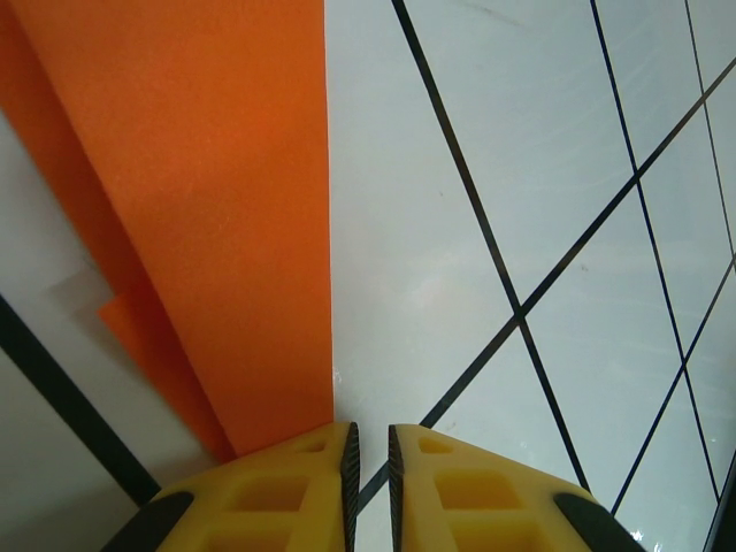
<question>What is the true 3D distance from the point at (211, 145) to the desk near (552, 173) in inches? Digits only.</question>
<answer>4.5</answer>
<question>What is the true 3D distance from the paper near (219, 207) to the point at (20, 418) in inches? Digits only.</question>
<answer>1.6</answer>
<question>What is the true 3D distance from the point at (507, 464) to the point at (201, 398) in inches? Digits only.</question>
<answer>2.0</answer>
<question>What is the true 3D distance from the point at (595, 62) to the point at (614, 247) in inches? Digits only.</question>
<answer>2.7</answer>
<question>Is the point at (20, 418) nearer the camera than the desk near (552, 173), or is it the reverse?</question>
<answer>point at (20, 418)</answer>
